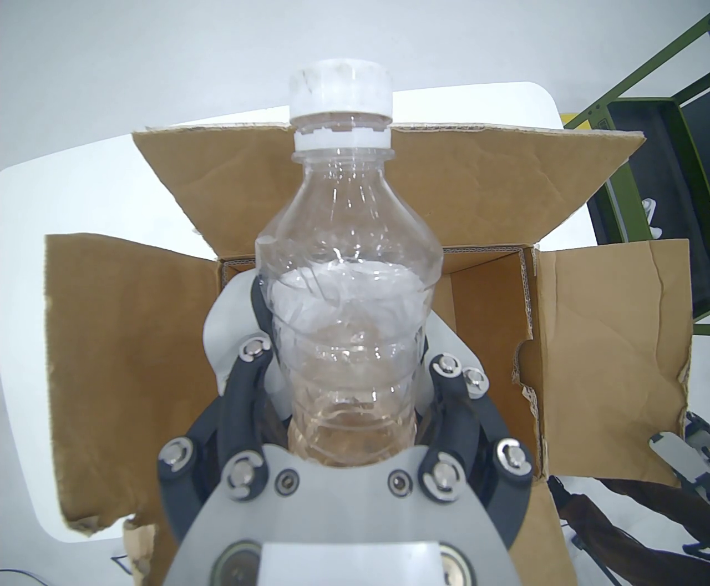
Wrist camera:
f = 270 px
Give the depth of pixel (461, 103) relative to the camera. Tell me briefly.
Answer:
43.9 cm.
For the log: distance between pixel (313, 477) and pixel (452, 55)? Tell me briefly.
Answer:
The distance is about 165.9 cm.
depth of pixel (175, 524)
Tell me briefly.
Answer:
Looks like 6.0 cm.
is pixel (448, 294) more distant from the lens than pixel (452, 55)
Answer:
No
